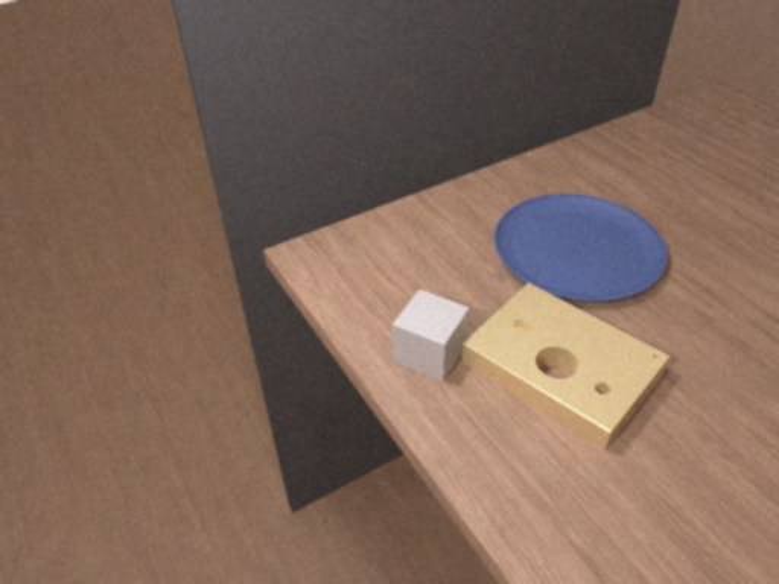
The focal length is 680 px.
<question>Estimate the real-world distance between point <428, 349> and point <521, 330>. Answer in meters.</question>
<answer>0.11</answer>
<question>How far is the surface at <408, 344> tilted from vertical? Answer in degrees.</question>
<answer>0</answer>
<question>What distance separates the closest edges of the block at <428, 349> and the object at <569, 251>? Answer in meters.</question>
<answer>0.12</answer>
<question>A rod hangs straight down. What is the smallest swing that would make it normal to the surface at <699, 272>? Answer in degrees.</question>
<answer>0</answer>
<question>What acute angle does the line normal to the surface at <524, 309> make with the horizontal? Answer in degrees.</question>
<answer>90</answer>
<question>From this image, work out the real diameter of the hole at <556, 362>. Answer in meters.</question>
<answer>0.05</answer>
